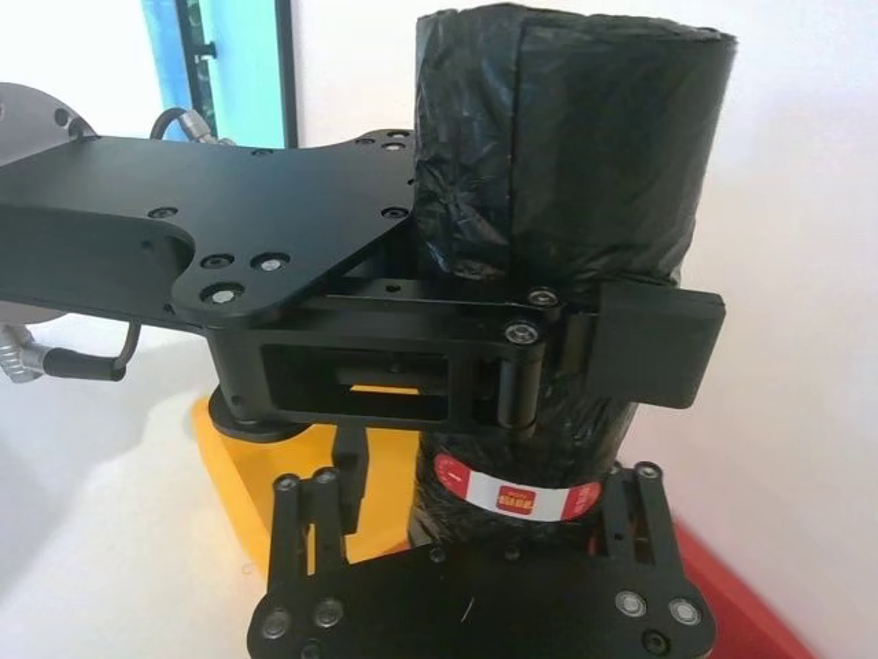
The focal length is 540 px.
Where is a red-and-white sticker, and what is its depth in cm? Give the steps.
Pixel: (526, 501)
Endpoints: (438, 478), (590, 506)
Size in the image = sqrt((590 - 438)**2 + (506 - 478)**2) = 155 px
Actual size ~ 3.6 cm
Depth = focal length * actual size / size in the image = 540 * 3.6 / 155 = 12.5 cm
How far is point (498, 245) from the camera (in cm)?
9.1
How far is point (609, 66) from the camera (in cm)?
7.3
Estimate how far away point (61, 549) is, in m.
0.367
